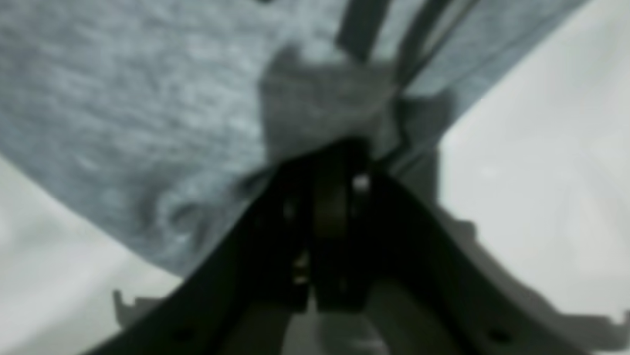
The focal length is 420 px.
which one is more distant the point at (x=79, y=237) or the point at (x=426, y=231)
the point at (x=79, y=237)

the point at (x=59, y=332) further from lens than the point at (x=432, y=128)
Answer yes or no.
yes

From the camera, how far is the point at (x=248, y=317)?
0.068 m

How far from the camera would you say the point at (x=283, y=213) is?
0.091 m

